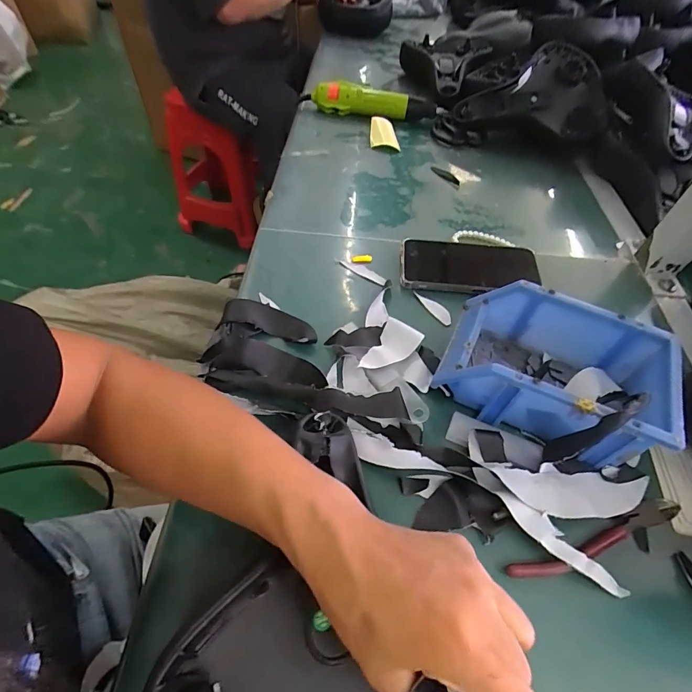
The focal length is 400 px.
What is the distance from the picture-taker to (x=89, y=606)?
334mm

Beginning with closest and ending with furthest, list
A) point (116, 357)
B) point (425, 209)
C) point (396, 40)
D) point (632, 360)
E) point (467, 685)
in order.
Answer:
point (467, 685) < point (116, 357) < point (632, 360) < point (425, 209) < point (396, 40)

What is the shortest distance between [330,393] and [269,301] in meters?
0.145

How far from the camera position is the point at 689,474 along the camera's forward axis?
351mm

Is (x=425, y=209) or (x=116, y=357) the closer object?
(x=116, y=357)

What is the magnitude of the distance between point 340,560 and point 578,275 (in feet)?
1.761

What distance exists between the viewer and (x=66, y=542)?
37.3 cm

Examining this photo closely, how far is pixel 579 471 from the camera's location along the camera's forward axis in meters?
0.329

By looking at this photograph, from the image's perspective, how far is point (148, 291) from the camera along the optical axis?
2.969ft

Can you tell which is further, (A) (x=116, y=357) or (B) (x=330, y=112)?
(B) (x=330, y=112)

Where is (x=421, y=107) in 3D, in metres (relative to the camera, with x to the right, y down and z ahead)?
(0.148, -0.469, 0.778)

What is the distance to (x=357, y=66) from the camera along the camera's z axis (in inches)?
45.65

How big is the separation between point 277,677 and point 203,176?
218.0 cm

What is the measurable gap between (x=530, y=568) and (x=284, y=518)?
0.196m

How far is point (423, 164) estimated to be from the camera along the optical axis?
26.46 inches

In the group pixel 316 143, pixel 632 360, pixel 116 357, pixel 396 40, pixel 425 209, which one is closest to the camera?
pixel 116 357

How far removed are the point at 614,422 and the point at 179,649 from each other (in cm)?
30.8

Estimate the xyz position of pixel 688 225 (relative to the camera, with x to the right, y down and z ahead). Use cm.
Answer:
(40.0, -14.1, 46.3)

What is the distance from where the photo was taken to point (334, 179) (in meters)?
0.639

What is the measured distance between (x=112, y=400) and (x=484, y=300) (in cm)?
33.8

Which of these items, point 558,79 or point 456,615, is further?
point 558,79

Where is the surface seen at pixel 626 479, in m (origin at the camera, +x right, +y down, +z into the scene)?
(0.237, 0.113, 0.335)

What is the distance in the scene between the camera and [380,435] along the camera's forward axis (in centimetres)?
33.6
